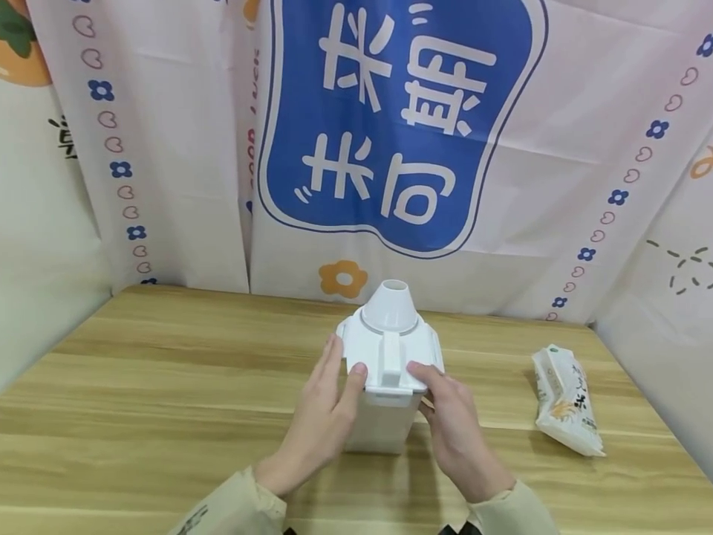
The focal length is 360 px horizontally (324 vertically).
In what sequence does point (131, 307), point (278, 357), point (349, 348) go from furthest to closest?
point (131, 307) > point (278, 357) > point (349, 348)

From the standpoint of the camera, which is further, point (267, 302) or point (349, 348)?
point (267, 302)

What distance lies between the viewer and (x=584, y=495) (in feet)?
1.454

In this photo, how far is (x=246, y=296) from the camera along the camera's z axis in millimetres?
767

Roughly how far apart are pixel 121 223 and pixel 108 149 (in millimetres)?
146

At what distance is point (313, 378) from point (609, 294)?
0.705 meters

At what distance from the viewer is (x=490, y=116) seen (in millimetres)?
559

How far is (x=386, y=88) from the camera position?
507 millimetres

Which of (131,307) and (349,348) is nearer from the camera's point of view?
(349,348)

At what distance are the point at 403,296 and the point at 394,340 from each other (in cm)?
7.8

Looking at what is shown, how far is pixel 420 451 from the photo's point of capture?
48.9 centimetres

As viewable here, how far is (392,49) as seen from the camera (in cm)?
48.5

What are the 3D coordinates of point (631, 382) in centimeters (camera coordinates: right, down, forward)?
(51.7, 24.2, 62.1)

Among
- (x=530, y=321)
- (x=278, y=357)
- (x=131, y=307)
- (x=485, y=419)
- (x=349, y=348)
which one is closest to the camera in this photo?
(x=349, y=348)

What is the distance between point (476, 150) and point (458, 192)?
83 mm

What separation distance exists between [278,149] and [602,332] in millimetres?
779

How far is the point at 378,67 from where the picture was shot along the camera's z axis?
49.0 cm

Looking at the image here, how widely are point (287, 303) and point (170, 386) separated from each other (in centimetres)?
26.9

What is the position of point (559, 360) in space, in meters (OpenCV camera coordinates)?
(0.336, 0.173, 0.562)

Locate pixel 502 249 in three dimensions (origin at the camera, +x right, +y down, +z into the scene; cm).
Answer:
(28.9, -4.0, 68.2)

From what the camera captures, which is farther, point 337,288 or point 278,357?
point 337,288

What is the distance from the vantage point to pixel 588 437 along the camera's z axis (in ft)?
1.539

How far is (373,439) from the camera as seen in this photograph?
0.479 m
